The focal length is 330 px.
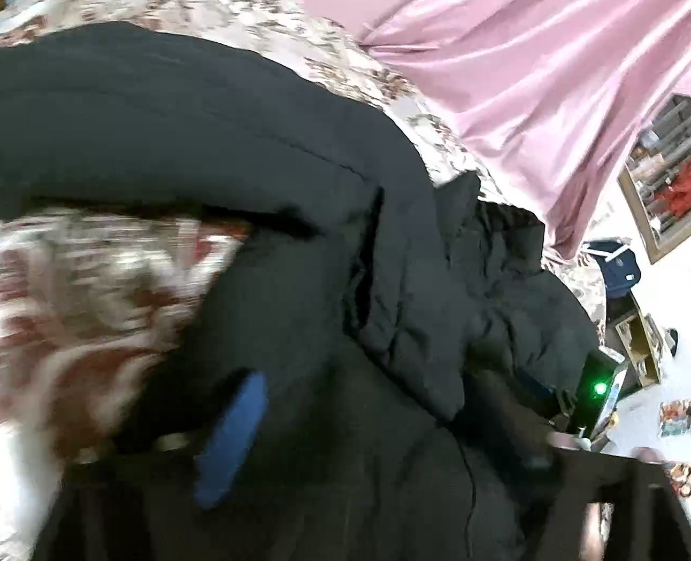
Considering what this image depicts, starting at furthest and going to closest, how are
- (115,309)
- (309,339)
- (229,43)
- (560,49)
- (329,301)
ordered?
(560,49)
(229,43)
(329,301)
(309,339)
(115,309)

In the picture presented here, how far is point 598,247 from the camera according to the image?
1.182 m

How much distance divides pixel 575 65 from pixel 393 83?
0.694 m

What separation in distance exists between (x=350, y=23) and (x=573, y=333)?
1055mm

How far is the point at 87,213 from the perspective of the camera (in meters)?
0.100

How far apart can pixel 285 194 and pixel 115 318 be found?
0.316 feet

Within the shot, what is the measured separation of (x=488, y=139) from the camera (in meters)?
0.985

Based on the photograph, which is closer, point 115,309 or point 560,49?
point 115,309

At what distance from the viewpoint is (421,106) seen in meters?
0.743

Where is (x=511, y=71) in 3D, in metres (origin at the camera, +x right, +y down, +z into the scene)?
(0.526, -0.695, 0.825)

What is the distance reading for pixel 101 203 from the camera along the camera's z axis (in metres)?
0.105

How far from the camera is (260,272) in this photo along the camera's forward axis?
141mm

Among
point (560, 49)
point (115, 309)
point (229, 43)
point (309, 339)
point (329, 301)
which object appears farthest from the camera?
point (560, 49)

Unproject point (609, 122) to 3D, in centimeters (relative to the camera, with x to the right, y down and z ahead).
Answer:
(92.1, -57.8, 79.3)

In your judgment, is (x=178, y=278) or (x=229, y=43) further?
(x=229, y=43)

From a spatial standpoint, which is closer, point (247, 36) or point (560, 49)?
point (247, 36)

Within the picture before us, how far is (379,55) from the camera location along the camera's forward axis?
871 mm

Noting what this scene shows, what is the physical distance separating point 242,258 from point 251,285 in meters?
0.014

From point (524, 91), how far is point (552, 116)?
13.3 centimetres

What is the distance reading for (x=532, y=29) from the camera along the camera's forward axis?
0.665m

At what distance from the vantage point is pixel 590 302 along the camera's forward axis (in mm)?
973

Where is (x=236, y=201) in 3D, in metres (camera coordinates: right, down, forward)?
(-0.049, -0.036, 0.141)

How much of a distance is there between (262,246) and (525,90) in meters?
1.151
